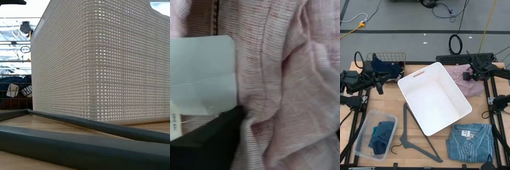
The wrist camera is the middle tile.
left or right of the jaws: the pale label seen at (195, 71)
left
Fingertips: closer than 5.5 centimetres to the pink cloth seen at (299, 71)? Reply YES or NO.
YES
